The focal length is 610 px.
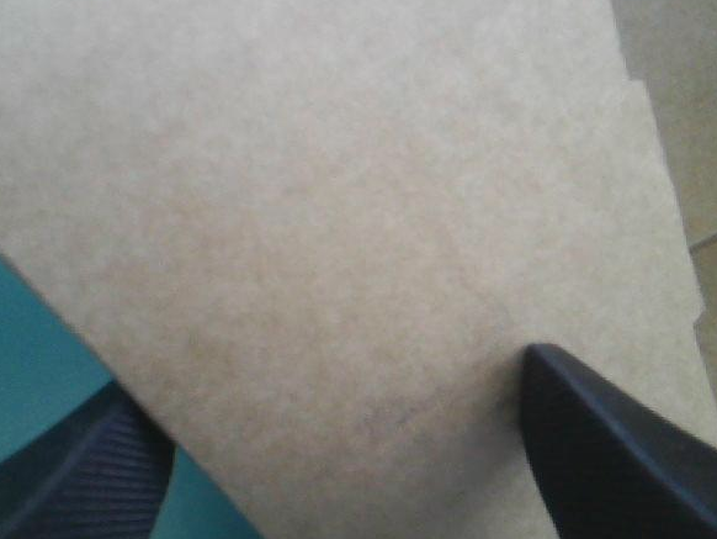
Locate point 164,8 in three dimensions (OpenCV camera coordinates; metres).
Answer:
(-0.026, -0.036, 0.081)

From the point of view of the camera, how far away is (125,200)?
85 millimetres

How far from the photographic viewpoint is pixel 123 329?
0.090 metres

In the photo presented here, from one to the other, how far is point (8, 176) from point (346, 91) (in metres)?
0.049

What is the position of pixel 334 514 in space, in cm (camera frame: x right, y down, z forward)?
(-0.4, 4.4, 11.3)

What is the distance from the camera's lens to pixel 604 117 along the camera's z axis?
117mm

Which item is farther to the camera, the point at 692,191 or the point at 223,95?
the point at 692,191

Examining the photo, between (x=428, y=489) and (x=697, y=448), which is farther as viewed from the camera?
(x=428, y=489)

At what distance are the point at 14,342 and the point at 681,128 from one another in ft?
1.084

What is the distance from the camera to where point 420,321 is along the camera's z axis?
0.361 feet

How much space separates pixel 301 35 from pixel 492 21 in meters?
0.034

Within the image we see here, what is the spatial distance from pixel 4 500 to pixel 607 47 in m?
0.119

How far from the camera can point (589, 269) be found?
4.89 inches

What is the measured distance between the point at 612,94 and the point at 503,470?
0.077m

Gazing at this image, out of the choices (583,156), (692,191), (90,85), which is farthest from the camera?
(692,191)

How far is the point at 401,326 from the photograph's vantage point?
10.8cm

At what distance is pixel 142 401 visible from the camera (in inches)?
3.70

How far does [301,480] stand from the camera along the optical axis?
0.108 m

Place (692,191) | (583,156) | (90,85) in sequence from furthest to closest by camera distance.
(692,191) > (583,156) > (90,85)

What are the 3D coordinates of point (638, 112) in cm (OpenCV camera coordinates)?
(5.5, -3.1, 12.1)

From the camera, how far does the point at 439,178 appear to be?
10.4cm
